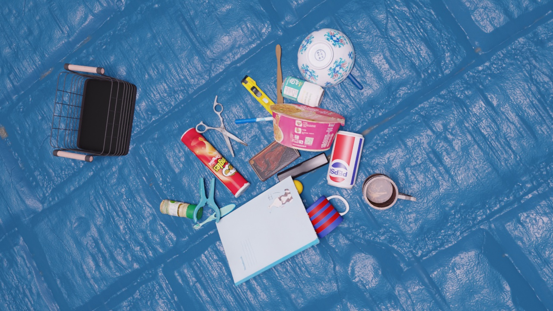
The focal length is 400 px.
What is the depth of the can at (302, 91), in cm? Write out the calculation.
Opposite edges: (281, 84), (322, 98)
True span parallel to the image plane ~ 10.7 cm
Apparent span = sqrt((322 - 281)**2 + (98 - 84)**2) = 43 px
Depth = focal length * true span / apparent span = 400 * 10.7 / 43 = 99.5 cm
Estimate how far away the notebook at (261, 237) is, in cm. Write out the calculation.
Opposite edges: (224, 251), (305, 207)
True span parallel to the image plane ~ 22.9 cm
Apparent span = sqrt((305 - 224)**2 + (251 - 207)**2) = 92 px
Depth = focal length * true span / apparent span = 400 * 22.9 / 92 = 99.6 cm
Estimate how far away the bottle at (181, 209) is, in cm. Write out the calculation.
Opposite edges: (159, 205), (202, 213)
True span parallel to the image plane ~ 11.7 cm
Apparent span = sqrt((202 - 159)**2 + (213 - 205)**2) = 44 px
Depth = focal length * true span / apparent span = 400 * 11.7 / 44 = 106.4 cm
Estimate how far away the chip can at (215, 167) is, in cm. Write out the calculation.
Opposite edges: (185, 131), (243, 191)
True span parallel to the image plane ~ 21.9 cm
Apparent span = sqrt((243 - 185)**2 + (191 - 131)**2) = 83 px
Depth = focal length * true span / apparent span = 400 * 21.9 / 83 = 105.5 cm
